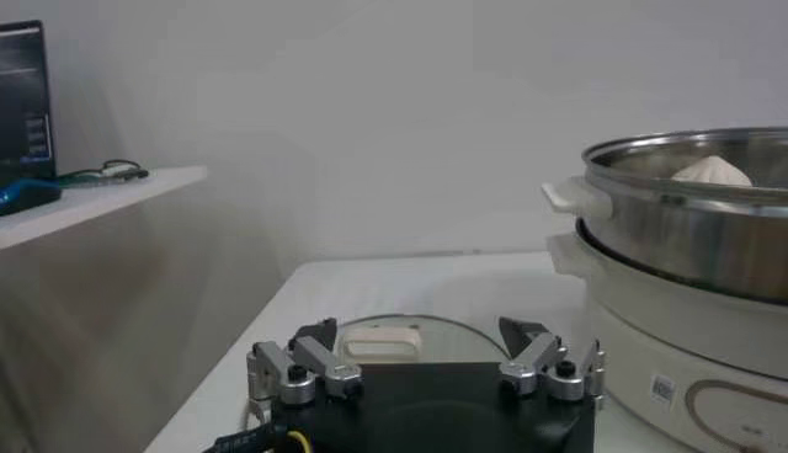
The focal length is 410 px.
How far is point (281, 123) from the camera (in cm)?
72.0
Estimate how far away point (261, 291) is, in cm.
83.2
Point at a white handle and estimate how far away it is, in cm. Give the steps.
Position in the image: (573, 197)
Edge pixels: (542, 194), (610, 198)
Apparent span = √((610 - 542)² + (198 - 194)²) = 68 px
Real span ≈ 6.0 cm
Depth = focal length × real span / apparent span = 410 × 6.0 / 68 = 36.2 cm
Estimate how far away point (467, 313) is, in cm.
55.3
